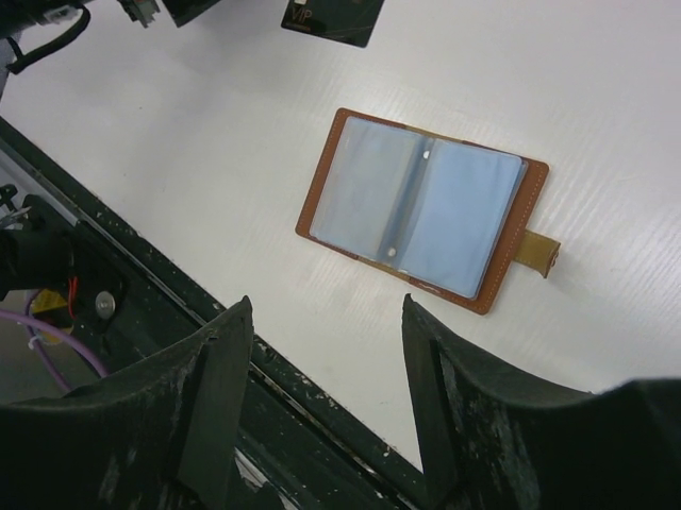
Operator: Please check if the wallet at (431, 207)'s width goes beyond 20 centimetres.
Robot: No
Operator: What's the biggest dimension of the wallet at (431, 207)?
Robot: 18.1 centimetres
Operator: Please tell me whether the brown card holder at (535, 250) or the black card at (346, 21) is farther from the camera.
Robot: The black card
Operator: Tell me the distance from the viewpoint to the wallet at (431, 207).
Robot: 28.3 centimetres
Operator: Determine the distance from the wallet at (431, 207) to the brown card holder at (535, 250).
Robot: 7.1 centimetres
